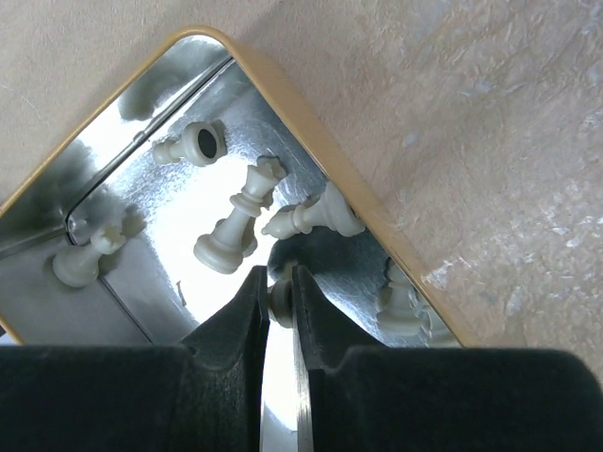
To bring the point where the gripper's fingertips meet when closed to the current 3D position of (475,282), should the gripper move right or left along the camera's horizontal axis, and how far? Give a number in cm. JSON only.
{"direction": "right", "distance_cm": 7.0}

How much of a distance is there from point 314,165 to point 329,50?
3.8cm

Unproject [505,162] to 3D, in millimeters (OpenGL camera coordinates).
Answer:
(67, 21, -137)

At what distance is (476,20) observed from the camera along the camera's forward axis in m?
0.13

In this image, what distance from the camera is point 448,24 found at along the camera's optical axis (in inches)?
5.08

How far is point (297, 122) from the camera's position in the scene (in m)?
0.10

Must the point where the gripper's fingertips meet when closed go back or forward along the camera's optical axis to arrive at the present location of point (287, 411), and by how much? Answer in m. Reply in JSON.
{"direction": "forward", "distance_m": 0.026}

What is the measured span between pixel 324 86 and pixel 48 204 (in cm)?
10.7

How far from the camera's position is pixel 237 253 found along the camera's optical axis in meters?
0.15

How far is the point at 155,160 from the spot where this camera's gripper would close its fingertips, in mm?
64

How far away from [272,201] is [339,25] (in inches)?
2.46

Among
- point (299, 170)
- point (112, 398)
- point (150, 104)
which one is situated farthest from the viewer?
point (299, 170)

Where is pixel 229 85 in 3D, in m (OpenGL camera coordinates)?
(-0.025, 0.049, -0.142)

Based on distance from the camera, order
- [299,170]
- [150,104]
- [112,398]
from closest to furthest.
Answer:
[112,398], [150,104], [299,170]

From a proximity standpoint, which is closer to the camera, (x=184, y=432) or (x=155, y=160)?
(x=184, y=432)

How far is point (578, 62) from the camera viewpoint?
0.13 m

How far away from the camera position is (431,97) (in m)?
0.14

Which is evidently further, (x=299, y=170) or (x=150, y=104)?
(x=299, y=170)

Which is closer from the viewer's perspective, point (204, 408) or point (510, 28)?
point (204, 408)

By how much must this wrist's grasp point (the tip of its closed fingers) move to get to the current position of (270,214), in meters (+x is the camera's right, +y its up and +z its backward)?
(-0.004, 0.022, -0.003)

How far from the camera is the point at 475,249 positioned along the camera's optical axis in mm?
146

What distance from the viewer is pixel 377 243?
14.8 cm

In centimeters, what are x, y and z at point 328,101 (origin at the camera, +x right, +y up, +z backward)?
(0.9, 4.3, -14.1)

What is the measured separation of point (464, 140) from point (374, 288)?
0.06m

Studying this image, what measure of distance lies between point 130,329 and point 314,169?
0.341ft

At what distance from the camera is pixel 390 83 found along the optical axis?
0.14m

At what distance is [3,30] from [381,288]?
0.576 feet
